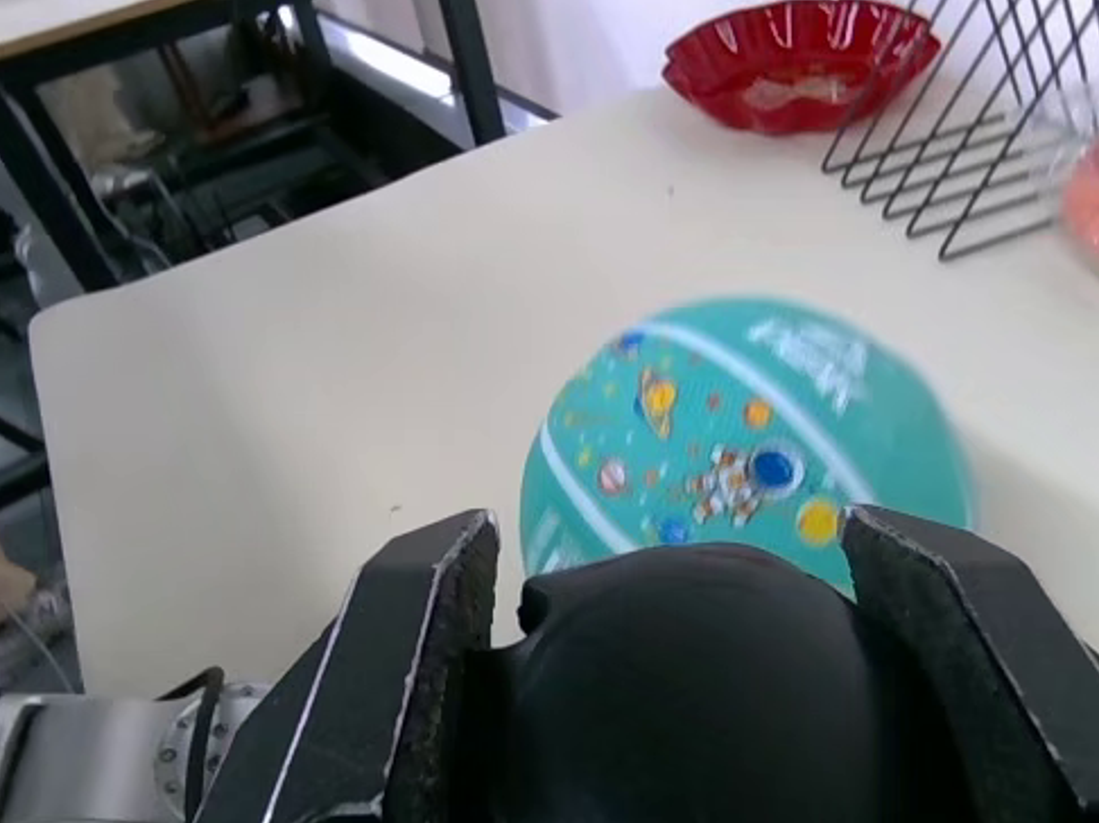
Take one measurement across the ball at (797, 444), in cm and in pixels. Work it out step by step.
Physical size ≈ 14.4 cm
Edges: (539, 429), (961, 454)
Size in the image = sqrt((961 - 539)^2 + (454 - 429)^2) = 423 px
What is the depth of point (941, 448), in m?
0.284
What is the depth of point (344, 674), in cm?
6.6
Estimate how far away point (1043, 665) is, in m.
0.063
